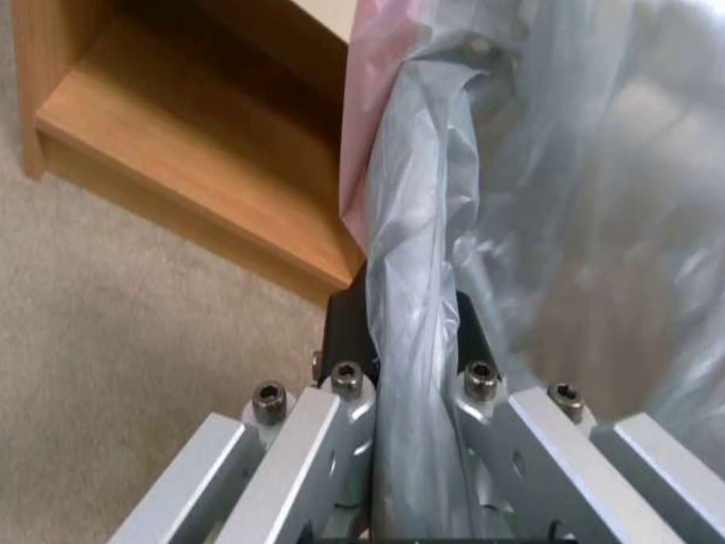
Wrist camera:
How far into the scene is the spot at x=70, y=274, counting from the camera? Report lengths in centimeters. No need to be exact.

About 39 centimeters.

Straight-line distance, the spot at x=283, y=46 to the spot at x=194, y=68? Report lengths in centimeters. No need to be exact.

About 16 centimeters.

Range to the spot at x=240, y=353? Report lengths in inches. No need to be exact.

About 18 inches.

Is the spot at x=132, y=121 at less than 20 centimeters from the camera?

No.

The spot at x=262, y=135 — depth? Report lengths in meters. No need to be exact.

About 0.54 meters.

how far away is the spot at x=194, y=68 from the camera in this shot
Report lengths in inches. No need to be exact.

About 21 inches.

